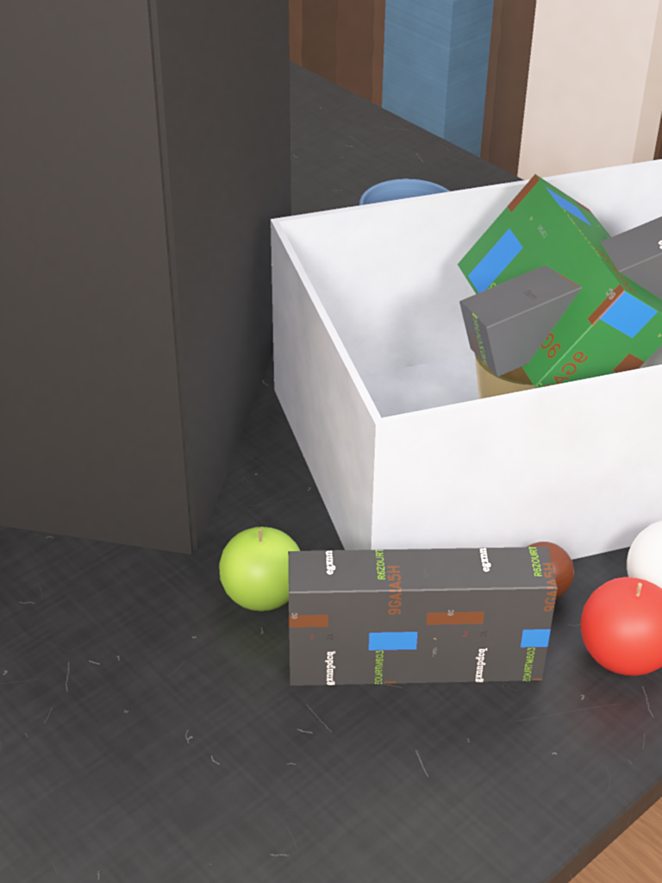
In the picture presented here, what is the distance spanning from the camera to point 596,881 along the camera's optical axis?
184.5 cm

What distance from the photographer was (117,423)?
3.190 feet

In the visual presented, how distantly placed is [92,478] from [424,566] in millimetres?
263

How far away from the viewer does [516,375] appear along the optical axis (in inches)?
45.40

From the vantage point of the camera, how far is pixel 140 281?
888mm

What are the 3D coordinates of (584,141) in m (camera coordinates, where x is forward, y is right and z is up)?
(2.398, 0.438, 0.517)

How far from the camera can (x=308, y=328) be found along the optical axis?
1.03 metres

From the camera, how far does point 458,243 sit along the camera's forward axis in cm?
114.7

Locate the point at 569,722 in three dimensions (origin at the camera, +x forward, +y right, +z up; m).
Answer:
(0.928, 0.159, -0.187)

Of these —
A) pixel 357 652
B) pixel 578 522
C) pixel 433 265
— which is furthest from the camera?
pixel 433 265

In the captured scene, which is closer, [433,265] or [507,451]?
[507,451]

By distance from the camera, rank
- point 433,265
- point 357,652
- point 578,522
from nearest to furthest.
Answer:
point 357,652, point 578,522, point 433,265

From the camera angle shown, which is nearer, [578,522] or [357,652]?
[357,652]

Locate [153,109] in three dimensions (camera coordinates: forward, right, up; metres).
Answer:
(0.806, -0.103, 0.193)

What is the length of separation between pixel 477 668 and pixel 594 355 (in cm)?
24.2

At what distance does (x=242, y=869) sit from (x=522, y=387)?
429mm

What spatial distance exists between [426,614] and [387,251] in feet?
1.15

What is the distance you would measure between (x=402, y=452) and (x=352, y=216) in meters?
0.26

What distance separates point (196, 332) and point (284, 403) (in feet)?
0.72

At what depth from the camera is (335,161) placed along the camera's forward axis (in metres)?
1.49

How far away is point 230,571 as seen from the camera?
973 mm

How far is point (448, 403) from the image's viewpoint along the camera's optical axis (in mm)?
1178
